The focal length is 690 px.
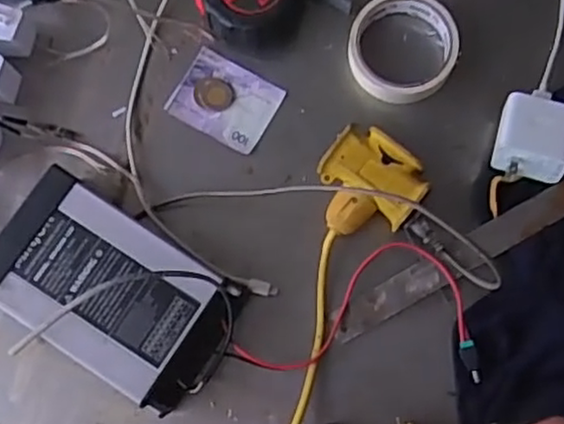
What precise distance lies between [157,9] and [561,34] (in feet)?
1.16

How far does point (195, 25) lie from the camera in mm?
607

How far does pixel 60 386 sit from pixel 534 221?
0.40 metres

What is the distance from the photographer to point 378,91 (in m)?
0.59

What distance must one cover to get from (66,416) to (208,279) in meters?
0.16

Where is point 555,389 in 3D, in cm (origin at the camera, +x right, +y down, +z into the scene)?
(20.6, 13.4, 50.9)

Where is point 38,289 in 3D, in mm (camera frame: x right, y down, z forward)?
(-182, 58, 524)

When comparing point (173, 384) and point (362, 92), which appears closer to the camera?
point (173, 384)

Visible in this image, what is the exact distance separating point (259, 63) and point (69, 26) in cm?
17.0

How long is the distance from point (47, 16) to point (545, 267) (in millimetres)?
472

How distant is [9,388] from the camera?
550 millimetres

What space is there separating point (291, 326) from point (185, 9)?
28.8cm

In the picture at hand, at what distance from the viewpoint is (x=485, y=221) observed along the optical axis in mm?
552

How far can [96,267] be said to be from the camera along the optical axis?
20.63 inches

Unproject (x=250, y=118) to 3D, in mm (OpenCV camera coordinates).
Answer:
(-27, -80, 594)

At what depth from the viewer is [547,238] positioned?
53.0cm

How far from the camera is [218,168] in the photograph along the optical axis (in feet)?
1.90

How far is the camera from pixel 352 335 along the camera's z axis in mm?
545

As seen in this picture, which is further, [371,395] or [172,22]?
[172,22]

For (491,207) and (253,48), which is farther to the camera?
(253,48)

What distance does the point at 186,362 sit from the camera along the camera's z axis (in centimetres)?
51.7
